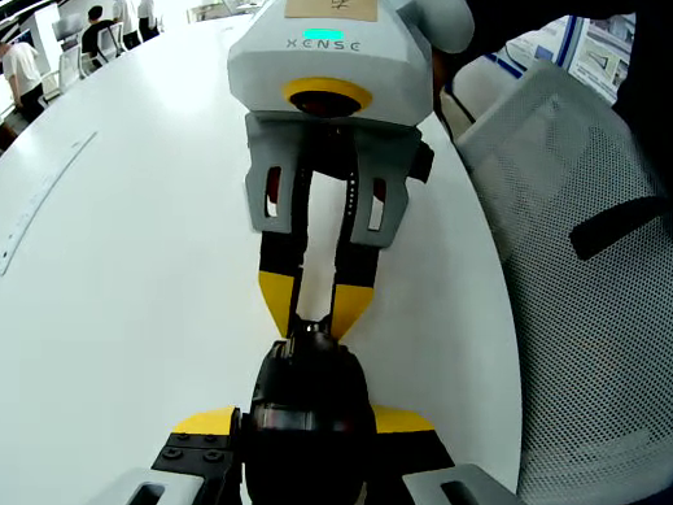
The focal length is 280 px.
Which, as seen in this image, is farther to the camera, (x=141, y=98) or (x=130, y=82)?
(x=130, y=82)

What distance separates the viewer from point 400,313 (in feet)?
0.62

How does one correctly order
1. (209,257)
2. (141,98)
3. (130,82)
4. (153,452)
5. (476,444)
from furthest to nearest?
1. (130,82)
2. (141,98)
3. (209,257)
4. (476,444)
5. (153,452)

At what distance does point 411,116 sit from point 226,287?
165mm

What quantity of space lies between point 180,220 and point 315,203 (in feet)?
0.41

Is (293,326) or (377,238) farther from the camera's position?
(293,326)

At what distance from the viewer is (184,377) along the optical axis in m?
0.15

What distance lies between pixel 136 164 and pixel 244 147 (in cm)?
14.7

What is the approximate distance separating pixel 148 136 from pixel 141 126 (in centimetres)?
5.3

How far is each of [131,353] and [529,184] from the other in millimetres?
408

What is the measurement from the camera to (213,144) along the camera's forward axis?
28.5 centimetres

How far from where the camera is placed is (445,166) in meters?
0.29

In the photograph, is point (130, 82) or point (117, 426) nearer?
point (117, 426)

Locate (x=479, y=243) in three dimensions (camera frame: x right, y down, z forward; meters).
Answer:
(0.135, -0.011, 0.235)

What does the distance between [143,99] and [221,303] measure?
50.9 centimetres

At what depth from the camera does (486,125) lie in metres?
0.29

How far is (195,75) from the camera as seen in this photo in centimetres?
43.7

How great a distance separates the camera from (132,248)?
200 mm

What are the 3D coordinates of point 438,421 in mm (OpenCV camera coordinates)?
(71, 110, 149)

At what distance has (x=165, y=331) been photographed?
0.539 feet

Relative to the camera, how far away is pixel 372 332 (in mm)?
181

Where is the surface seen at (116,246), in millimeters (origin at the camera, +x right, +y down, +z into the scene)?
(-209, -11, 200)

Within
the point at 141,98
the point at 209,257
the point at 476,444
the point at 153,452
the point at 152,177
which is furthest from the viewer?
the point at 141,98
